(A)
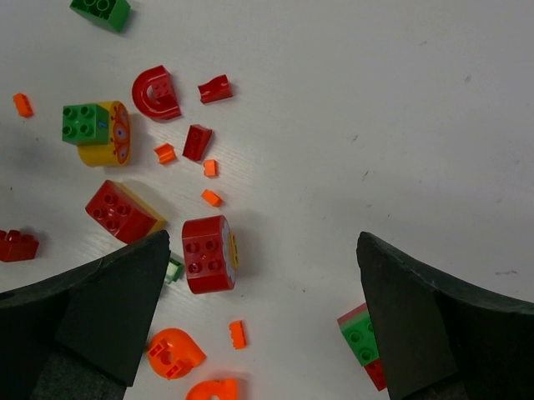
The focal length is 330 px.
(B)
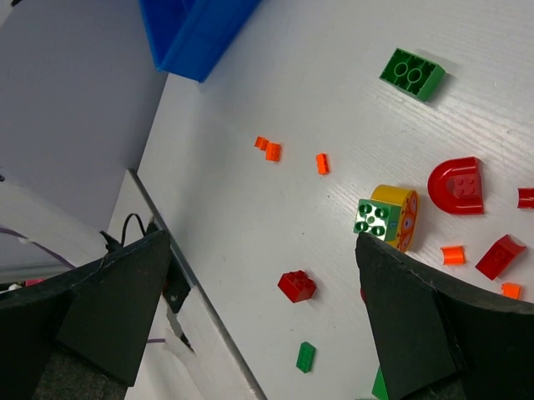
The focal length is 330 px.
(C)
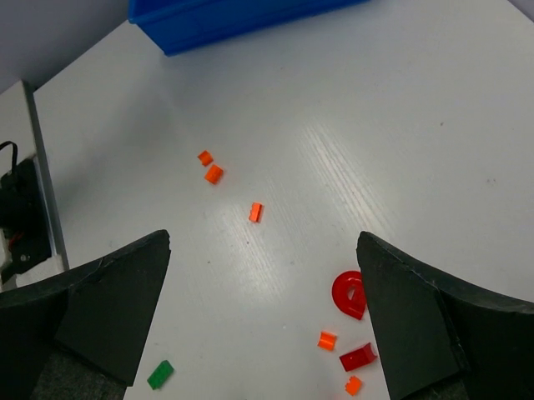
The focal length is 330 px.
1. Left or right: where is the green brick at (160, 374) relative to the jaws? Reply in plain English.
Going by the photo, left.
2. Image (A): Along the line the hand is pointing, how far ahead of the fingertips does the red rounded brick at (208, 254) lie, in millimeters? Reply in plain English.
The red rounded brick at (208, 254): 50 mm.
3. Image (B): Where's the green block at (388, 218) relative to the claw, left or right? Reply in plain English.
Easy: right.
